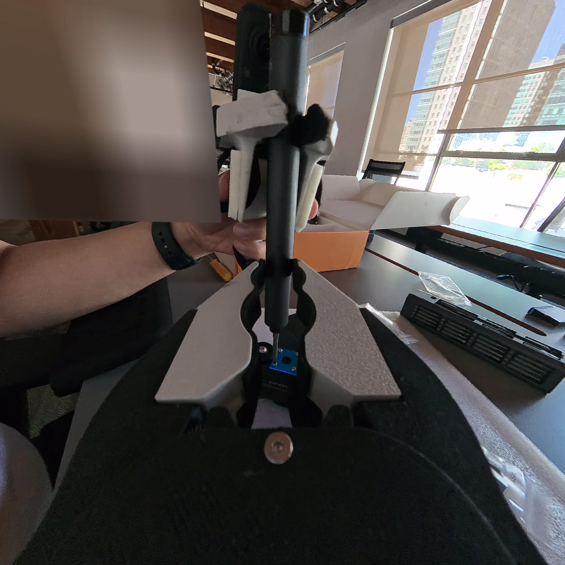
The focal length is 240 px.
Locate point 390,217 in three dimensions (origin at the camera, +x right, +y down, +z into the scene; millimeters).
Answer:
(228, -138, 503)

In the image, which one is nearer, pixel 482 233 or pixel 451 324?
pixel 451 324

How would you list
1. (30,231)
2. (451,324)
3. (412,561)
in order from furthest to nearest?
(30,231)
(451,324)
(412,561)

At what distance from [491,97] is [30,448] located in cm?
431.8

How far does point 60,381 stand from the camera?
0.200 m

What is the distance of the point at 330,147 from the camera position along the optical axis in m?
0.104

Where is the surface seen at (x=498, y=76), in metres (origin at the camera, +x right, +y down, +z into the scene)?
(2.430, -2.317, 2.661)

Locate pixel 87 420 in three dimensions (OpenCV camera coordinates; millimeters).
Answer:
(-149, 105, 181)

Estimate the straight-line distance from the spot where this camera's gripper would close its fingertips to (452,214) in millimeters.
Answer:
633

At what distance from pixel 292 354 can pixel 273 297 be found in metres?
0.080

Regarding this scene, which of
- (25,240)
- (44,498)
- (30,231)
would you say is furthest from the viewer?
(30,231)

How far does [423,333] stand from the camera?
33.1 cm

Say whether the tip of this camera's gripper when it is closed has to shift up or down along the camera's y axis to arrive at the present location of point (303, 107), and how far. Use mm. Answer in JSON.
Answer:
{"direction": "up", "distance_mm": 67}

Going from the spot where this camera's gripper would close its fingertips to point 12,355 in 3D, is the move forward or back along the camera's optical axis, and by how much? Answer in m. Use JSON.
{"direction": "forward", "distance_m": 0.167}

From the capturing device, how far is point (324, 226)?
53.0 centimetres

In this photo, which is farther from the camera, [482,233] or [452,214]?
[482,233]

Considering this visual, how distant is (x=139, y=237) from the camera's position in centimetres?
25.4

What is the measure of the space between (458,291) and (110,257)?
560 millimetres

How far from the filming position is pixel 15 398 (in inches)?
12.65

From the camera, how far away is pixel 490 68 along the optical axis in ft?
8.883

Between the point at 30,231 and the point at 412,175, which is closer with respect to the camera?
the point at 30,231

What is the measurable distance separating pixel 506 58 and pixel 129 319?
4.296 meters

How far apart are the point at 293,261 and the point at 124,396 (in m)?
0.099

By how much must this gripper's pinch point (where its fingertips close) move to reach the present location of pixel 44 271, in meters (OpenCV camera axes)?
(-0.241, 0.002, 0.089)

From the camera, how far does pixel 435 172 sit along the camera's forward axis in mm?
3378

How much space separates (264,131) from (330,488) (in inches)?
4.62

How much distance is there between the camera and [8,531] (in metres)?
0.140
